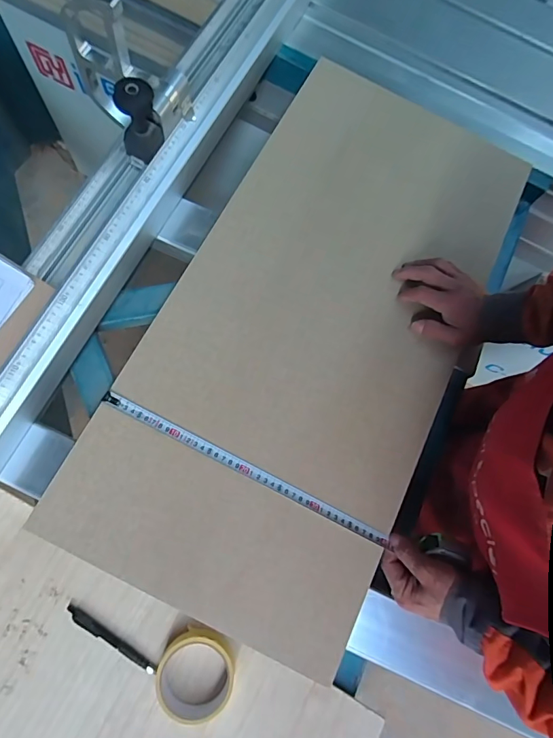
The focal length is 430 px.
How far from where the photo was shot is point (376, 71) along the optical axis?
2.413 feet

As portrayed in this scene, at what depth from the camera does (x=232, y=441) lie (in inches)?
21.51

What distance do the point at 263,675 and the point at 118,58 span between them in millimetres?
780

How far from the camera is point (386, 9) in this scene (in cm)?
78.3

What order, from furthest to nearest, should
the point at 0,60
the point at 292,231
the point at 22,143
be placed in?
the point at 22,143, the point at 0,60, the point at 292,231

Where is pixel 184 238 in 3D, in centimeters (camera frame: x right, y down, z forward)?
(-13.5, -19.1, 62.8)

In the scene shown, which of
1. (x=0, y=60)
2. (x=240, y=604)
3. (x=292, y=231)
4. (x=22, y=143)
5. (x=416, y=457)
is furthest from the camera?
(x=22, y=143)

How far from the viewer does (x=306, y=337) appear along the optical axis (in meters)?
0.589

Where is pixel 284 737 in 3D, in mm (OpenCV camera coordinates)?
(9, 441, 511)

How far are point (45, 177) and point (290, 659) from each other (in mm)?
1605

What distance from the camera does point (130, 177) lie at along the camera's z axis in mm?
581

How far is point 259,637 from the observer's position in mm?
493

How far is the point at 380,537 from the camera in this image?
0.536m

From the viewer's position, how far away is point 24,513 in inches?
21.41

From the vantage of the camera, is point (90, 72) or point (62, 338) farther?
point (90, 72)

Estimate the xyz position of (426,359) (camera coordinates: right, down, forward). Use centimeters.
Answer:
(21.1, -1.4, 60.1)

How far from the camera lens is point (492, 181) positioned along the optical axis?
0.724 m

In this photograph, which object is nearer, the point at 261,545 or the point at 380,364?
the point at 261,545

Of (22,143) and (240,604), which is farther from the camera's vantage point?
(22,143)

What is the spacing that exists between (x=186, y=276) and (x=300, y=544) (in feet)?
1.249

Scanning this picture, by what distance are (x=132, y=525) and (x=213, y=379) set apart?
20.1 centimetres

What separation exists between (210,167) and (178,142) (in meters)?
0.424

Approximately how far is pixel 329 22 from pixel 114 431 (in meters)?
0.790
